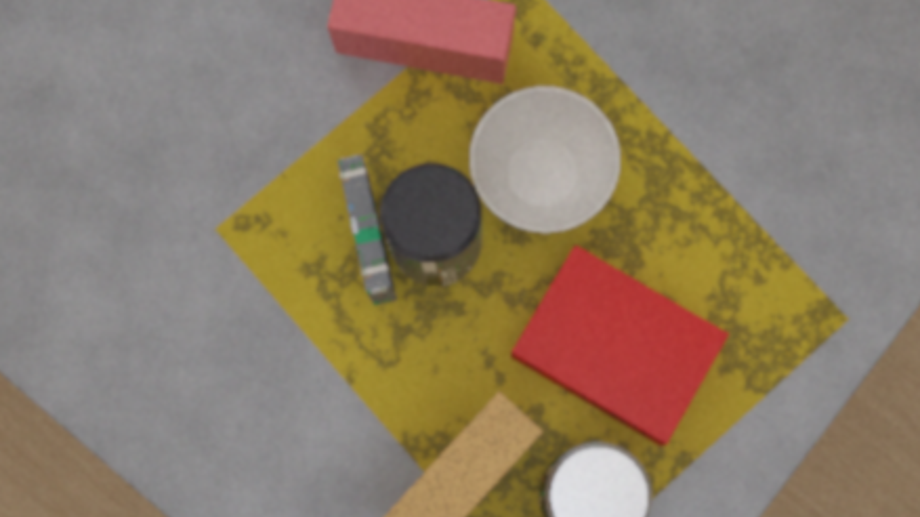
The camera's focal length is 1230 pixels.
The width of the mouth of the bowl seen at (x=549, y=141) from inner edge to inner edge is 11.2 cm.
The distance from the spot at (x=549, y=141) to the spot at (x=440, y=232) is 16.8 cm.
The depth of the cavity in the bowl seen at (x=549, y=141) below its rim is 4.2 cm.
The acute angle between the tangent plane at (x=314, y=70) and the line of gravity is 90°.
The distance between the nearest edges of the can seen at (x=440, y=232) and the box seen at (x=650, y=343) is 6.1 cm.
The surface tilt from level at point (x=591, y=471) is 0°.
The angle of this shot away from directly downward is 11°.
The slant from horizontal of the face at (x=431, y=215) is 0°.
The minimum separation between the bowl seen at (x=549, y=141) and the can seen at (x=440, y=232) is 0.8 cm.
